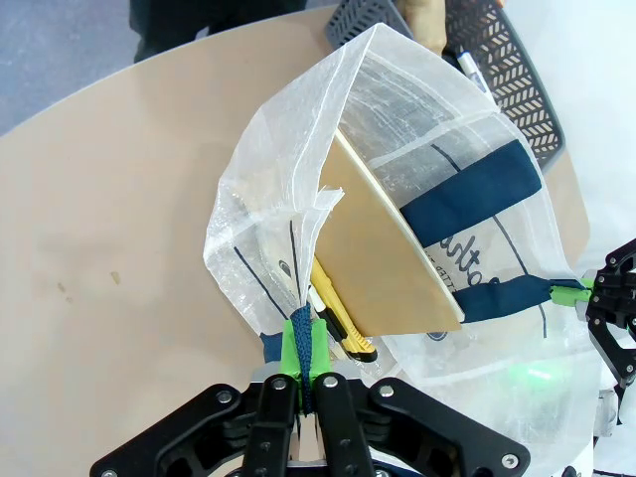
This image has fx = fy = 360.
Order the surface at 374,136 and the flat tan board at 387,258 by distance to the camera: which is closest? the surface at 374,136
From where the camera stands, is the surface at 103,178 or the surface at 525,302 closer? the surface at 525,302
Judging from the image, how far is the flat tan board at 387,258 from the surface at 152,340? 0.232 m
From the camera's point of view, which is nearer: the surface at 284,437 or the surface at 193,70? the surface at 284,437
